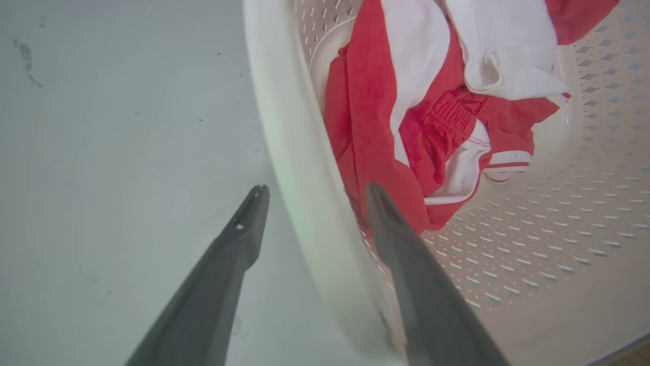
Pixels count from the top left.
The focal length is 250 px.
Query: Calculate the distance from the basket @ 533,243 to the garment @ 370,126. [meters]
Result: roughly 0.167 meters
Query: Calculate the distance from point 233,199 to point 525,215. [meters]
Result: roughly 0.270 meters
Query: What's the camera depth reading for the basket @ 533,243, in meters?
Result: roughly 0.195 meters
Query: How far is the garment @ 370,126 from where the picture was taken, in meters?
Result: roughly 0.163 meters
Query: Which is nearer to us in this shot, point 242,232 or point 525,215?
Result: point 242,232
